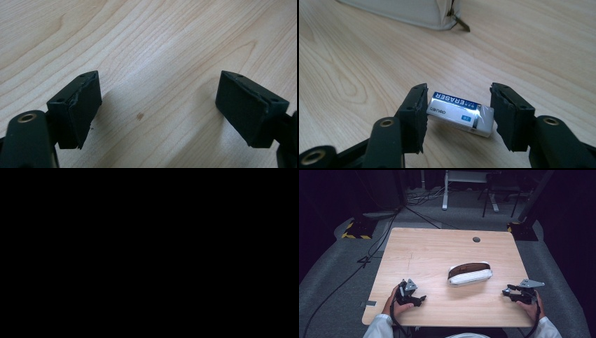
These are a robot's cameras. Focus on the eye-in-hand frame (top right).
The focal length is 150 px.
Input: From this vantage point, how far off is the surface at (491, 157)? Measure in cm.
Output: Around 10.2 centimeters.
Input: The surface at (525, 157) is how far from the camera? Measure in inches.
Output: It's about 4.0 inches away.
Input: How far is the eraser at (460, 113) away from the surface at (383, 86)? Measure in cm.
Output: About 8.4 centimeters.
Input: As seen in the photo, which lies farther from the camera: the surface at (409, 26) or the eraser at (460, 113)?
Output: The surface at (409, 26).
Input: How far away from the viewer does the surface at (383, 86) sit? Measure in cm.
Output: Approximately 13.6 centimeters.
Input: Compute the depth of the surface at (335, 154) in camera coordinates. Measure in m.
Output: The depth is 0.054 meters.
